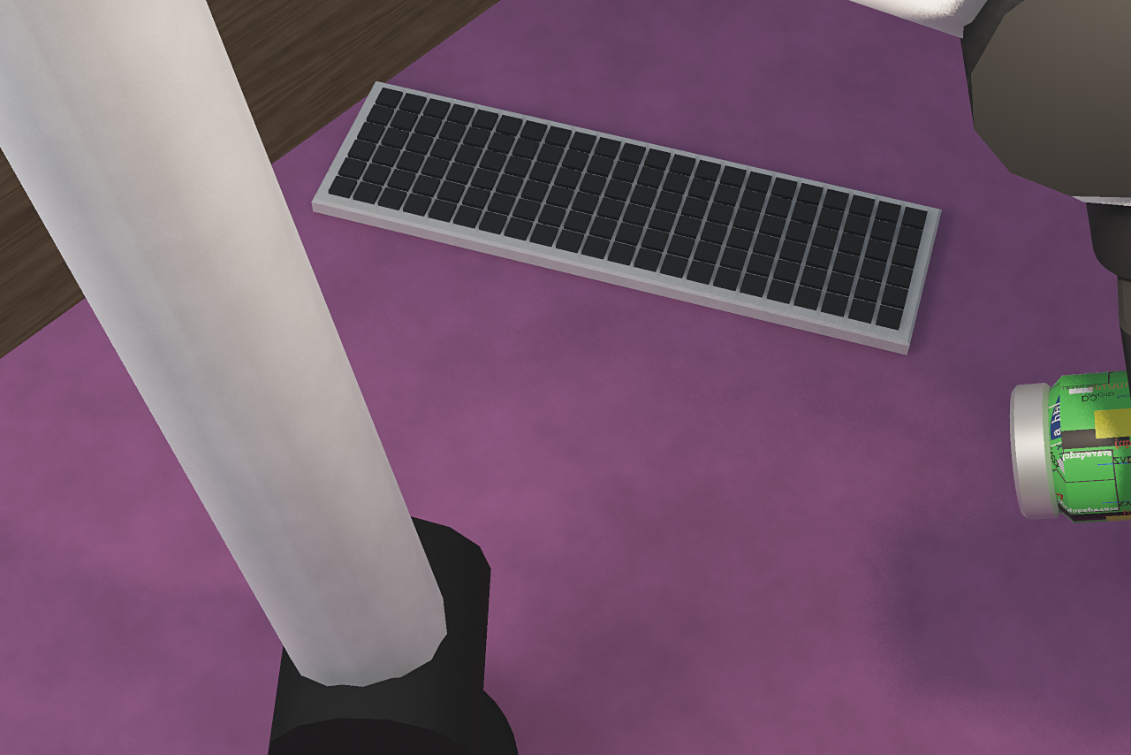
For this image, determine the depth of the keyboard at pixel (635, 215).
About 1240 mm from the camera.
Check whether the distance from the camera to the jar at pixel (1073, 447) is below 900 mm.
Yes.
In the actual world, the keyboard at pixel (635, 215) is how far from the jar at pixel (1073, 447)?
Roughly 595 mm in a straight line.
Does point (1071, 341) appear closer to the camera than point (299, 108) in this picture?
Yes.
